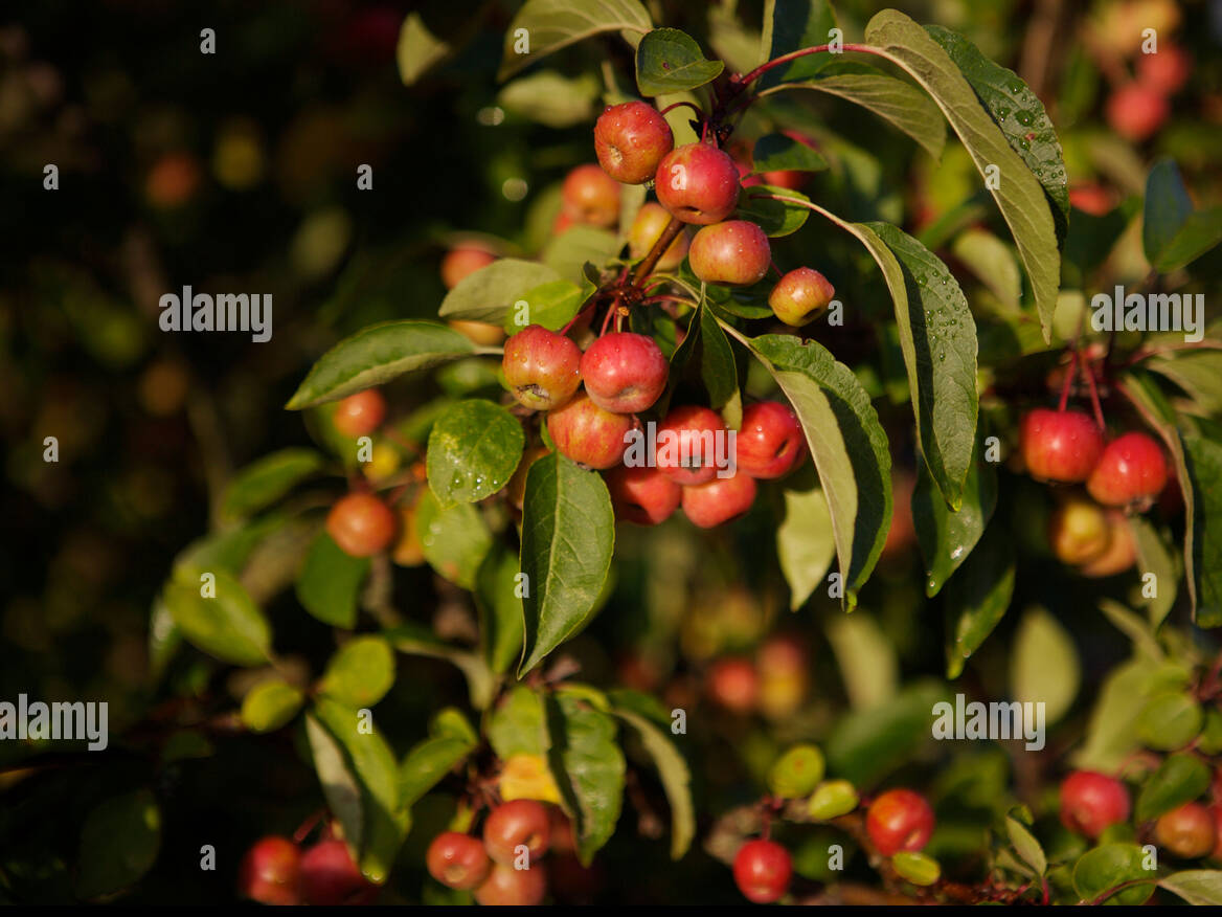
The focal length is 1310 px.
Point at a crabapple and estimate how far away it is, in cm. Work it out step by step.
Position in the image: (625, 372)
Opposite edges: (581, 372), (670, 372)
Size in pixels = 670 − 581 = 89 px
Real size ≈ 2.4 cm
Depth = focal length × real size / size in pixels = 1310 × 2.4 / 89 = 35.3 cm
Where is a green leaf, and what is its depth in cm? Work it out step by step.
Position in the image: (980, 149)
Opposite edges: (894, 13), (1051, 322)
Size in pixels = √((1051 − 894)² + (322 − 13)²) = 347 px
Real size ≈ 9.4 cm
Depth = focal length × real size / size in pixels = 1310 × 9.4 / 347 = 35.5 cm
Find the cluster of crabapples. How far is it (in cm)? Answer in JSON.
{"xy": [1181, 822], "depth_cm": 47.3}
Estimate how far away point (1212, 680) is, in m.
0.494
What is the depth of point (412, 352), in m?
0.407
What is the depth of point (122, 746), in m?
0.447
